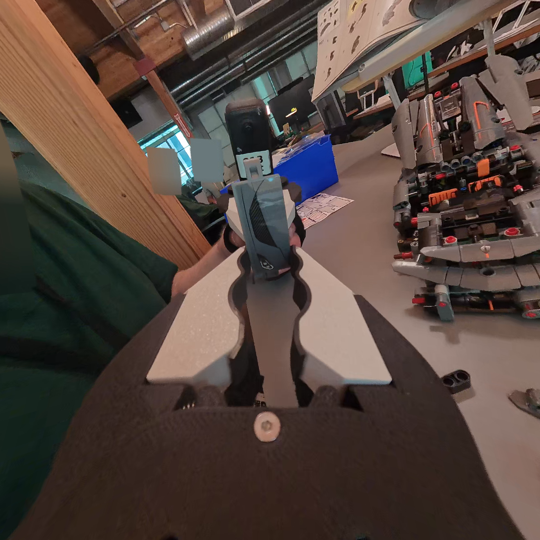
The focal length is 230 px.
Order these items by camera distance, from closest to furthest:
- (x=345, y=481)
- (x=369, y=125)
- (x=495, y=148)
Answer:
(x=345, y=481) → (x=495, y=148) → (x=369, y=125)

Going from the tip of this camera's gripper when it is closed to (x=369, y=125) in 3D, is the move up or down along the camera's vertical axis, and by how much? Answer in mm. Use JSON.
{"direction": "up", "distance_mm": 2124}

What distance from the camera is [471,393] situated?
128 millimetres

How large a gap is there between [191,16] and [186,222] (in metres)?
4.720

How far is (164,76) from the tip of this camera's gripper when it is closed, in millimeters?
6348

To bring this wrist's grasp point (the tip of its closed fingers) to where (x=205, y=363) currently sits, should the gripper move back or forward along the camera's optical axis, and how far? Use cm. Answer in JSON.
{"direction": "back", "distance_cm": 8.6}

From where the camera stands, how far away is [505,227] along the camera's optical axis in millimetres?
173

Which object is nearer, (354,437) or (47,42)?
(354,437)

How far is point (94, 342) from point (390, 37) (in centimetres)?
63.0

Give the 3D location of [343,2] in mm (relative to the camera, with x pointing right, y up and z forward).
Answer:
(157, 573, 485)

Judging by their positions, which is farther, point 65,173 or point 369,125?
point 369,125

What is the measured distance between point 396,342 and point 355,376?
21mm

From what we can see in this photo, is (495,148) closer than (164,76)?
Yes

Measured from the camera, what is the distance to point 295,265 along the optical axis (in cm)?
12.2

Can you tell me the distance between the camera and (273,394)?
187 millimetres

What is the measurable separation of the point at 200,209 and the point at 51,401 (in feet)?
6.916

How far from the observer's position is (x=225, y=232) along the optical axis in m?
0.280

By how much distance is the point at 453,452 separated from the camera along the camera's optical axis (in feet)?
0.161

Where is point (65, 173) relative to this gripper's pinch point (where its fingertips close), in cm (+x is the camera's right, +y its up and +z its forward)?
(-52.8, 23.4, 43.2)

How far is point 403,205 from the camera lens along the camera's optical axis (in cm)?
24.6

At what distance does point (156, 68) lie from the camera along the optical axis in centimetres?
416.0

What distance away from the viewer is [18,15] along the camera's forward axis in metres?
0.464

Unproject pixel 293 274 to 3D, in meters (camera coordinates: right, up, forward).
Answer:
(0.013, -0.002, 0.126)

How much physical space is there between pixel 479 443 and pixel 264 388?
0.138 metres

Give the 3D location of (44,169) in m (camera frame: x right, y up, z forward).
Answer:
(-3.431, 1.531, 3.440)

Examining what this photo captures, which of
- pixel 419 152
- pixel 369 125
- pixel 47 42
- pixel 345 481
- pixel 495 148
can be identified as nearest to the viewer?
pixel 345 481

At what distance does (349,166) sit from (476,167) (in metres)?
0.424
